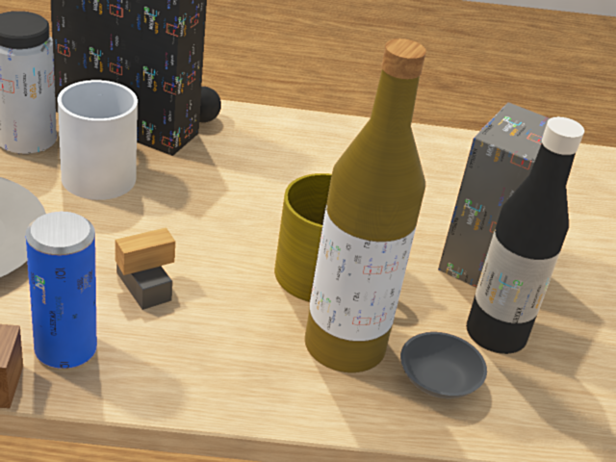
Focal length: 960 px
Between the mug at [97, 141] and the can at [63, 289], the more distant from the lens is the mug.
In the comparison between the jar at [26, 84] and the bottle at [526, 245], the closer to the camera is the bottle.
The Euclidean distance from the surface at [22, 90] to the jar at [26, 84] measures 9 millimeters.
